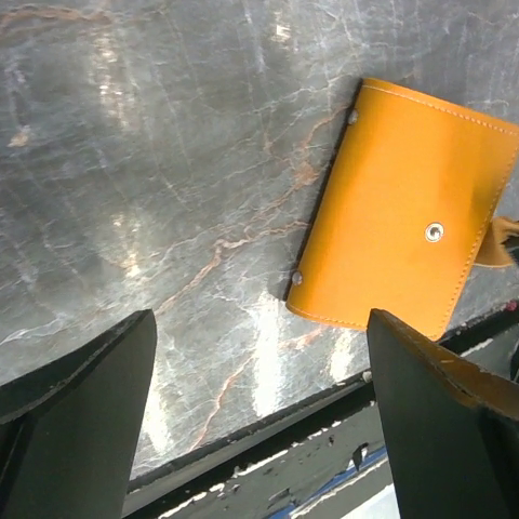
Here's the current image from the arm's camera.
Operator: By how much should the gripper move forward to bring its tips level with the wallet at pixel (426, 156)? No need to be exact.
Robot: about 7cm
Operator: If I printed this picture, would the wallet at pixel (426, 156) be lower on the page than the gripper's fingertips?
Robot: no
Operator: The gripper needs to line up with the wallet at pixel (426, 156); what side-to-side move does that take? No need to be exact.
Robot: right by 7cm
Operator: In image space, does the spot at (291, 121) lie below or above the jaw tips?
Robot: above
